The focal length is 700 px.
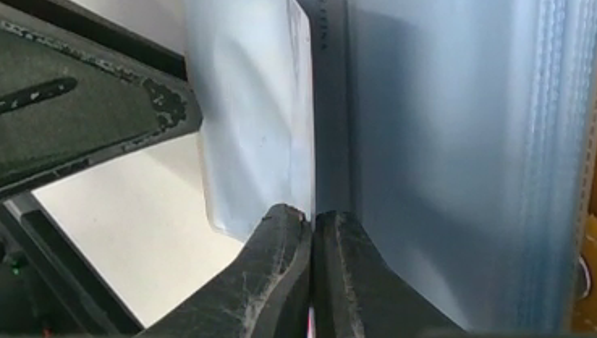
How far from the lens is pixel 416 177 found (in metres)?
0.16

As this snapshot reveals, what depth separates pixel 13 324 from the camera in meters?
0.45

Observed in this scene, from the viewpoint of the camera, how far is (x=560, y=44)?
0.12 metres

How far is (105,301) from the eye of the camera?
421 mm

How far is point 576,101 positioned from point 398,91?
0.04m

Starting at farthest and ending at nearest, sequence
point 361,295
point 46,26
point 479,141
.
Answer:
1. point 46,26
2. point 479,141
3. point 361,295

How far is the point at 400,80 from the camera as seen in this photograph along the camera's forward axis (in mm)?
154

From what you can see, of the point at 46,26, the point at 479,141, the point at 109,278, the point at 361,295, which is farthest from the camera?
the point at 109,278

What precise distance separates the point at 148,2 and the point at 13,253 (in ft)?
0.94

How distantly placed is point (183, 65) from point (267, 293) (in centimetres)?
14.3

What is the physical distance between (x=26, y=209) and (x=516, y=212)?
42.0 cm

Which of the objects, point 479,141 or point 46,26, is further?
point 46,26

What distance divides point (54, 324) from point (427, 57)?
373mm

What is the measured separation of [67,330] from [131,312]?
6.4cm

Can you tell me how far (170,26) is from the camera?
0.25 meters

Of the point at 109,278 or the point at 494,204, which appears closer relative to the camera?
the point at 494,204

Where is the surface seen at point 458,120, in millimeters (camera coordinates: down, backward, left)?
(-10, -144, -34)

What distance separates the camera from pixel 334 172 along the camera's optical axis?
16.8 centimetres

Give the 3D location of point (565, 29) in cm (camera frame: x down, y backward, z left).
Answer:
(-2.5, -12.1, -4.8)

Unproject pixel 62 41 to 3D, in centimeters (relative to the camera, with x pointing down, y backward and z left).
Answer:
(-3.6, -19.5, 6.5)

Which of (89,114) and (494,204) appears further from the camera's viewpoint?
(89,114)

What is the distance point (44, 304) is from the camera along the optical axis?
45.2 cm

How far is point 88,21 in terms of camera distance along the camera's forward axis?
0.729 feet
